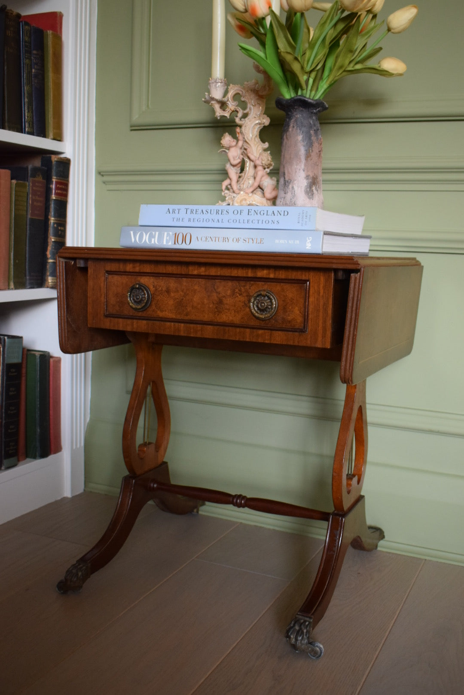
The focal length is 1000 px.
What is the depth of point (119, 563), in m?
1.579
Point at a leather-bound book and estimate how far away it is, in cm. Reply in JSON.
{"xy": [56, 211], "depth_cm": 177.1}
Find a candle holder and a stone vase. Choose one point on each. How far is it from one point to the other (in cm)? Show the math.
Candle holder: at (245, 141), depth: about 154.7 cm
Stone vase: at (300, 153), depth: about 147.7 cm
Gap in the image plane: about 8.7 cm
Depth gap = 154.7 - 147.7 = 7.0 cm
Distance = sqrt(gap in the image plane^2 + depth gap^2) = sqrt(8.7^2 + 7.0^2) = 11.2 cm
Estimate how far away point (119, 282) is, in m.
1.457
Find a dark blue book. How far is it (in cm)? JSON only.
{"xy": [26, 78], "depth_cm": 170.7}
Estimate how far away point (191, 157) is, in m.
1.759
